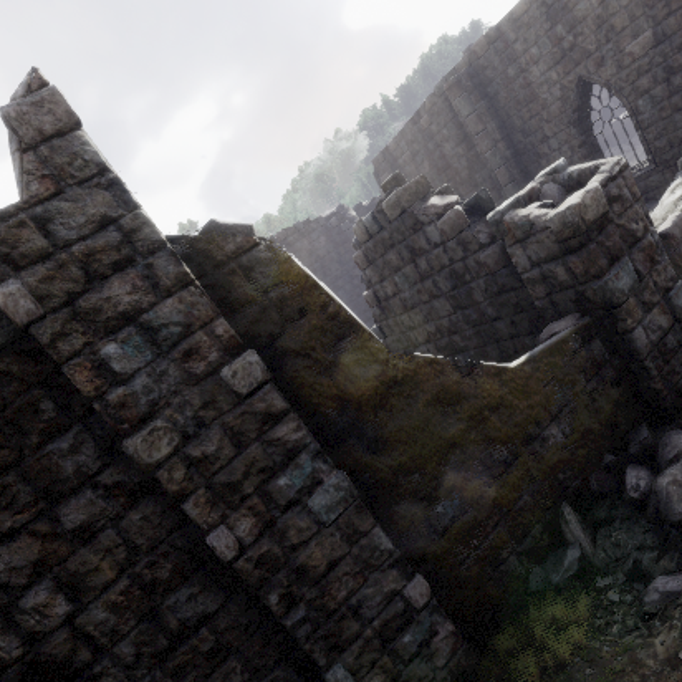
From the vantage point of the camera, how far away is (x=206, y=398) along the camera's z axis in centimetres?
484

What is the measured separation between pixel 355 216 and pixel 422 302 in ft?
67.4

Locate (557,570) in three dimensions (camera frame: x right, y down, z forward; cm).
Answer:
(265, 280, 592)

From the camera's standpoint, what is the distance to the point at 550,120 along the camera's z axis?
17420mm

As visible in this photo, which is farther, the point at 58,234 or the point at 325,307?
the point at 325,307

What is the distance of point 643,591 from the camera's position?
5.02 m

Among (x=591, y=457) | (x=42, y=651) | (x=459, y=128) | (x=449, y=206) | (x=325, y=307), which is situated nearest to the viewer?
(x=42, y=651)

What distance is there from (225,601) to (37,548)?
5.31 feet

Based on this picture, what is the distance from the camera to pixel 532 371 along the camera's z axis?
6.45 metres

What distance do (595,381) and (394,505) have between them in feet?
11.1

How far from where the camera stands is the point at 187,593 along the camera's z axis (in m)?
4.79

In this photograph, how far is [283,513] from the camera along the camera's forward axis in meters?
4.89

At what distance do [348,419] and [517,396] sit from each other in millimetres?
2233

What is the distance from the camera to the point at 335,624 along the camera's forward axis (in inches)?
192

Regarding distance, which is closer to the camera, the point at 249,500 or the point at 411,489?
the point at 249,500

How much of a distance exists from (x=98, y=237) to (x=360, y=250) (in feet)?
24.0

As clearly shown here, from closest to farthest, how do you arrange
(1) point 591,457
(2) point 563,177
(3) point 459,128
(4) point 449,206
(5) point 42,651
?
(5) point 42,651, (1) point 591,457, (2) point 563,177, (4) point 449,206, (3) point 459,128

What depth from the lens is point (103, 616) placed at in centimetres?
456

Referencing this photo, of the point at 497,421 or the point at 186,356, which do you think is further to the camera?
the point at 497,421

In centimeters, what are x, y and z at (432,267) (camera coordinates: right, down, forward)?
(175, -134, 1003)

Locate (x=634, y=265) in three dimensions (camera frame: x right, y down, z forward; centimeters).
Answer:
(397, -101, 690)

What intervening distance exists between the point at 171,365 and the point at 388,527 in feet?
8.95

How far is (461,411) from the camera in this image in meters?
6.02
